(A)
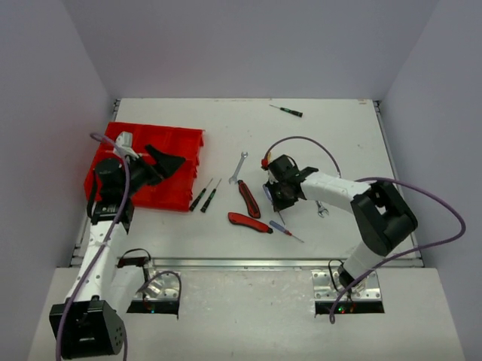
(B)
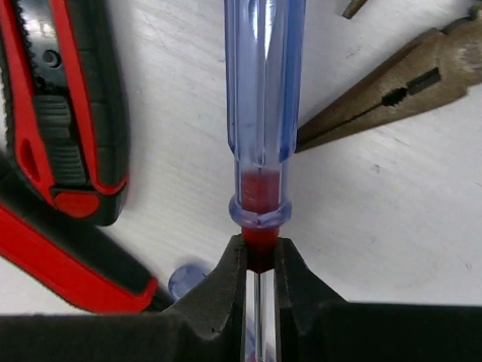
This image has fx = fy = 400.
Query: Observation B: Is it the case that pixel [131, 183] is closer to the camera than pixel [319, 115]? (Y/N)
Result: N.
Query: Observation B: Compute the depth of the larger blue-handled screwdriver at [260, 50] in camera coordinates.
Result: 0.10 m.
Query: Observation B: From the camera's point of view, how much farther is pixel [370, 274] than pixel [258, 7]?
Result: 0.07 m.
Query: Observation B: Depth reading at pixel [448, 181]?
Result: 0.14 m.
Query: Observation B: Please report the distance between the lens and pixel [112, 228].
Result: 0.17 m.
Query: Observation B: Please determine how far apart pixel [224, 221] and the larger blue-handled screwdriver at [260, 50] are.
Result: 0.08 m.
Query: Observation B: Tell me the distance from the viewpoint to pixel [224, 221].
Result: 0.16 m.
